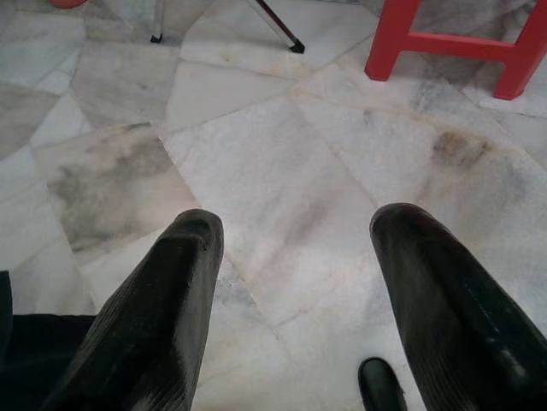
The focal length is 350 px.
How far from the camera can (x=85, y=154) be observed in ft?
2.886

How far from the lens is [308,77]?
859 millimetres

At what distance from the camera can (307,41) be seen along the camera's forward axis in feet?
2.925

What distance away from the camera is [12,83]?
3.253 feet

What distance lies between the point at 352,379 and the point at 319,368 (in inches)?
2.46

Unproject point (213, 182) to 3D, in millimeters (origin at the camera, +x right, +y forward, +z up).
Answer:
(-152, 802, 54)

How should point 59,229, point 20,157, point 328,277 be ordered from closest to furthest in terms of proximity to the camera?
1. point 328,277
2. point 59,229
3. point 20,157

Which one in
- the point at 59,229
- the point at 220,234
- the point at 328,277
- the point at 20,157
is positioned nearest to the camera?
the point at 220,234

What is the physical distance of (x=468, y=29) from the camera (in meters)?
0.841

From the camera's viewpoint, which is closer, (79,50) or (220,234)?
(220,234)

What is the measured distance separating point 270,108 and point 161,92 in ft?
0.983

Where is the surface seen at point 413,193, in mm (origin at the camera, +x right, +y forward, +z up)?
(286, 740, 26)

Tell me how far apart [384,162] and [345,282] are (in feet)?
0.915

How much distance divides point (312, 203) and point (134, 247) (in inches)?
16.18

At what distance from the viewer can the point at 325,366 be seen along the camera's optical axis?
0.646 meters

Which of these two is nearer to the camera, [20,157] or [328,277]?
[328,277]

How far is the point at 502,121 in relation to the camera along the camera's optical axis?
2.507 ft

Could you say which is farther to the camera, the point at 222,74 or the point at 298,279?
the point at 222,74

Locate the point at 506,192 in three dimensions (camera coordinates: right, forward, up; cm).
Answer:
(47.0, 71.7, 2.9)

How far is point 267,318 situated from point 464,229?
17.14 inches

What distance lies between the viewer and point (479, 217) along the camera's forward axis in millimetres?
709

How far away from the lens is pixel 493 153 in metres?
0.745

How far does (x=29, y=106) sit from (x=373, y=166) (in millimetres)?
941
